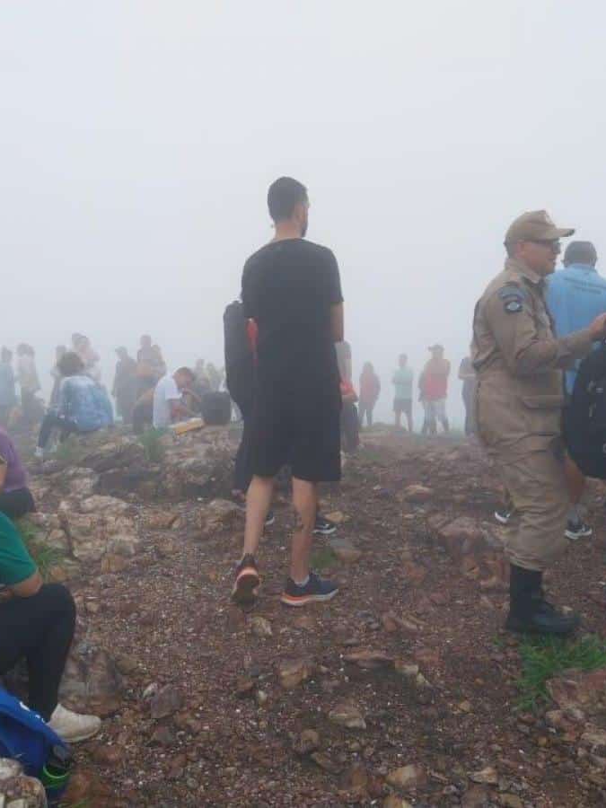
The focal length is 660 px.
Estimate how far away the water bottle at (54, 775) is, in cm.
252.0
